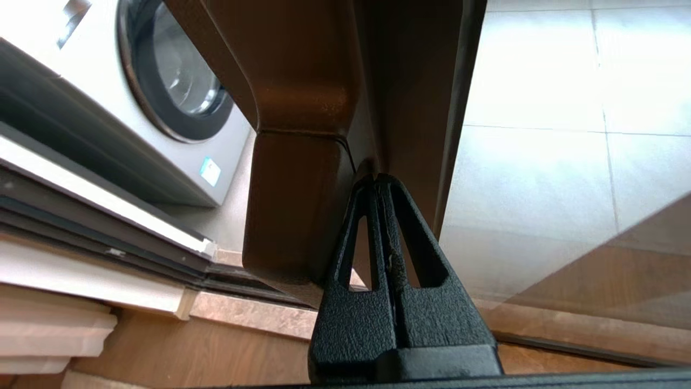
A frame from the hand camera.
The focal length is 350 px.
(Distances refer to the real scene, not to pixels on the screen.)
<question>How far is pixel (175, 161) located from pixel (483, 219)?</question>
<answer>I get 98.6 cm.</answer>
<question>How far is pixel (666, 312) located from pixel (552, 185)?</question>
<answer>I get 44.9 cm.</answer>
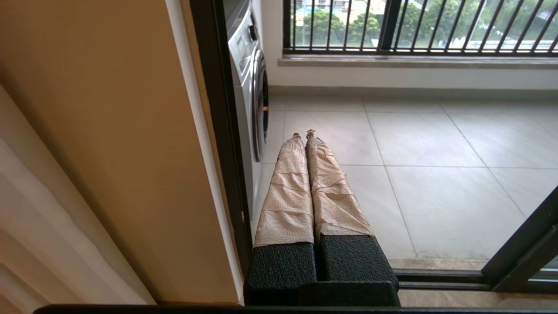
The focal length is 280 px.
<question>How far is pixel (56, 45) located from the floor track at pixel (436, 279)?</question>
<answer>I get 141.4 cm.</answer>
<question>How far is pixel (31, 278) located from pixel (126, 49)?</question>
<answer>I get 51.2 cm.</answer>
